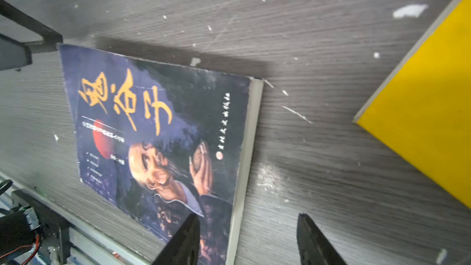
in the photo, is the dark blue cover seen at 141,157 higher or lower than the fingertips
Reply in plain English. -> In the photo, the dark blue cover seen at 141,157 appears higher than the fingertips.
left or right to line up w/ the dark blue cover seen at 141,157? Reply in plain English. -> Compared with the jaws, the dark blue cover seen at 141,157 is off to the left.
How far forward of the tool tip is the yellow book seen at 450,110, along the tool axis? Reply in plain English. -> Along the gripper's pointing direction, the yellow book seen at 450,110 lies ahead of the fingertips by 0.9 cm.
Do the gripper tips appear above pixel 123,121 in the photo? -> No.
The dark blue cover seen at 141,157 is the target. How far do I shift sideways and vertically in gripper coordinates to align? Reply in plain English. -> In gripper coordinates, pointing the fingers straight at the dark blue cover seen at 141,157 calls for a shift of 9.3 cm to the left and 2.1 cm down.
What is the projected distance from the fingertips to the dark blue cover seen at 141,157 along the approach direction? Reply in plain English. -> The along-axis distance from the fingertips to the dark blue cover seen at 141,157 works out to 7.5 cm.
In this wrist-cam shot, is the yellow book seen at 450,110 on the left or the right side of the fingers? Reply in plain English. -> Measured against the claw, the yellow book seen at 450,110 lies right.
